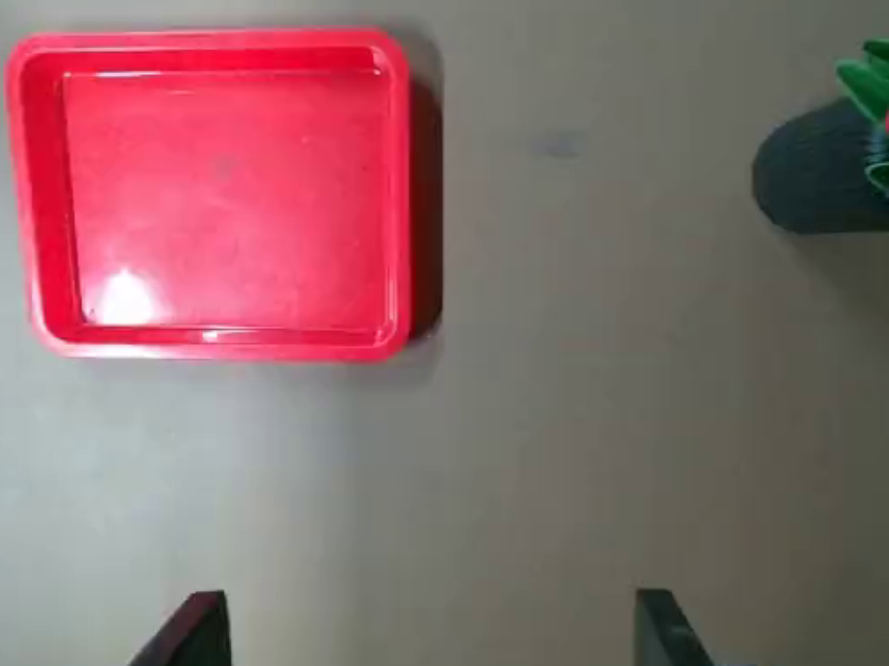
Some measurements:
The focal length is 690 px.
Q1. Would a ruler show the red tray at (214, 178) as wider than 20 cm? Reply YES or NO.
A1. YES.

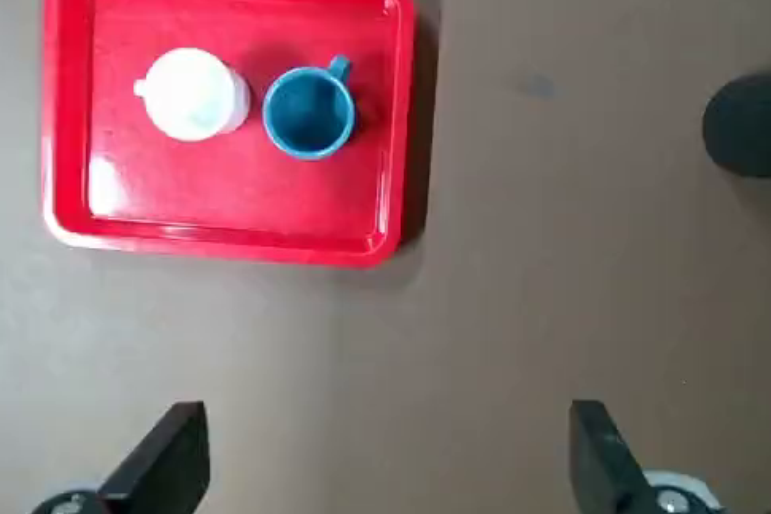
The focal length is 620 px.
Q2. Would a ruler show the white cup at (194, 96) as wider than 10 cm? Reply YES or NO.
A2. NO.

